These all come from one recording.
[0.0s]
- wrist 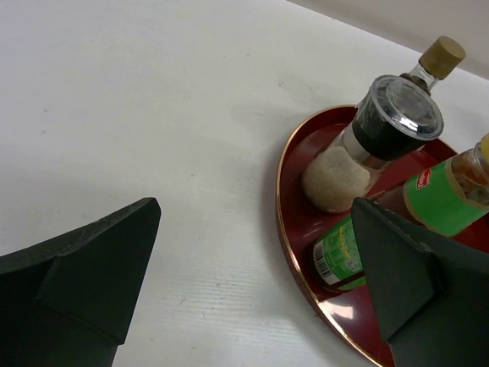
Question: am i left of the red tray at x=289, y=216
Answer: yes

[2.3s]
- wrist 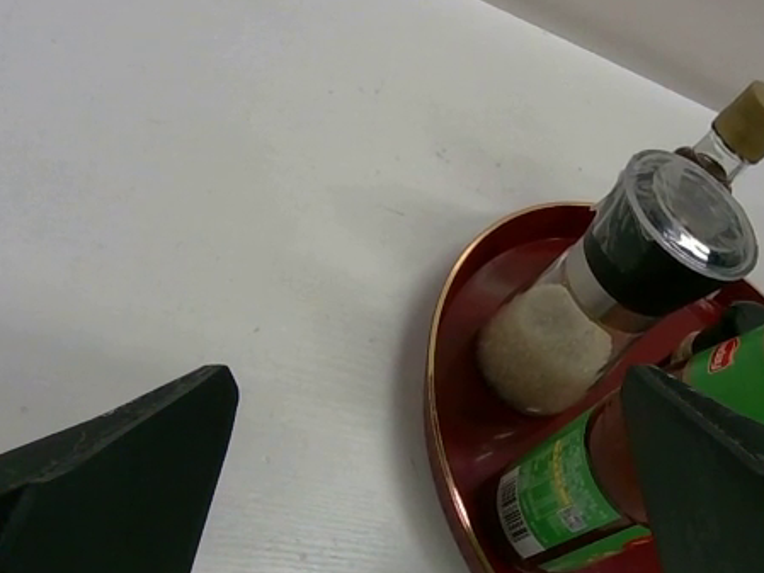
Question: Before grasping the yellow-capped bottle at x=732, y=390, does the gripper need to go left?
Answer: no

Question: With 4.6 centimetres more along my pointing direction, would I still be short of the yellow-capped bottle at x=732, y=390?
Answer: no

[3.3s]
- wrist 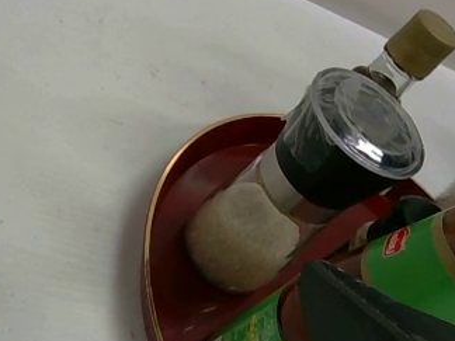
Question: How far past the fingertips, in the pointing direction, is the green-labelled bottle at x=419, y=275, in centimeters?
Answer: ~1.5 centimetres

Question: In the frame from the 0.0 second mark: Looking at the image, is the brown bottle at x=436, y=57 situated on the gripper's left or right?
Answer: right

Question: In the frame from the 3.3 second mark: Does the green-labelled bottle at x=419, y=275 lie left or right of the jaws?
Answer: right

